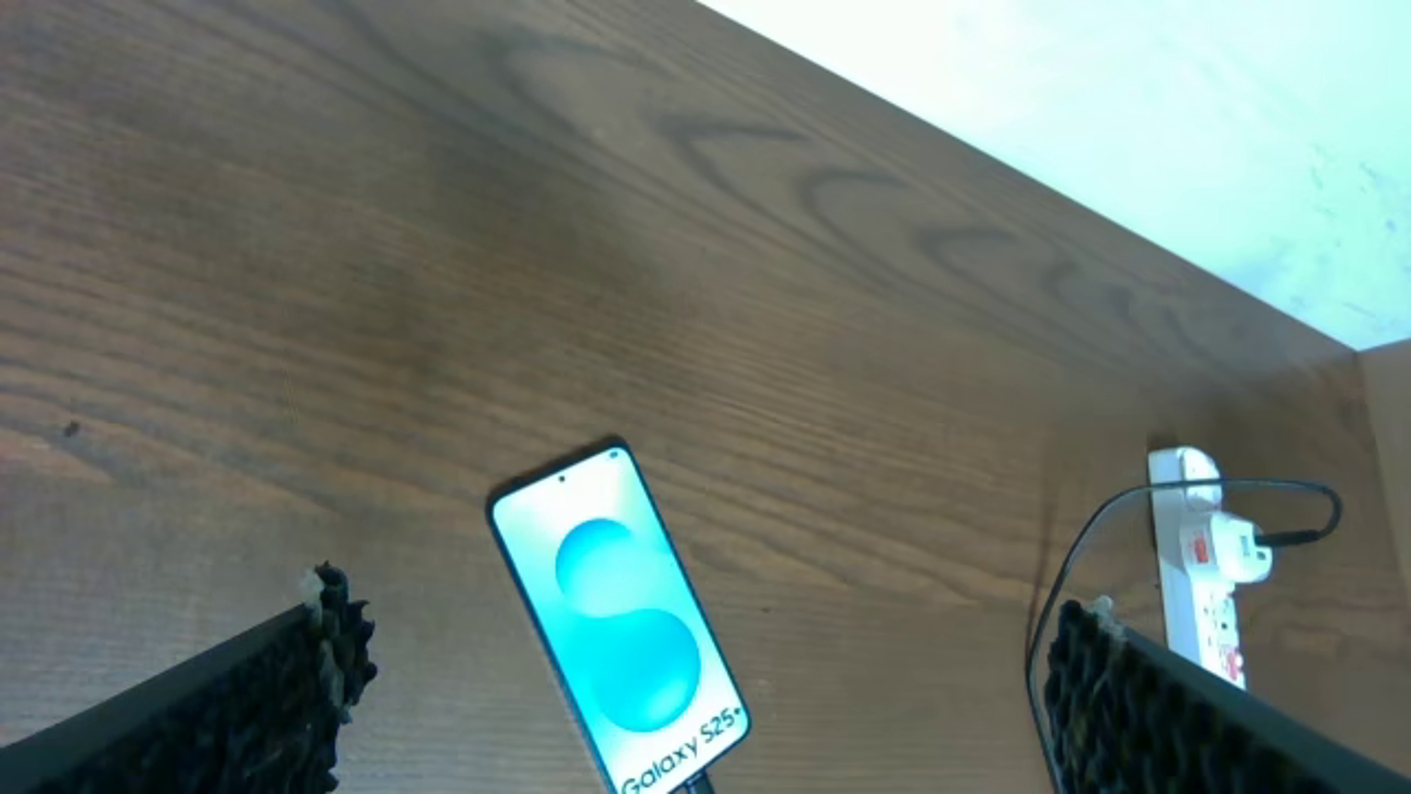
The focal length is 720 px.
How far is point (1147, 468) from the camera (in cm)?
57.9
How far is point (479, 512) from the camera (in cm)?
32.0
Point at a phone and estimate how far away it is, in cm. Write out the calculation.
Location: (576, 519)
Opposite edges: (550, 653), (691, 590)
Size in the image = √((691 − 550)² + (653 − 590)²) = 154 px
Real size ≈ 7.2 cm
Depth = focal length × real size ÷ size in the image = 720 × 7.2 ÷ 154 = 33.7 cm
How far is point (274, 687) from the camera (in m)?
0.08
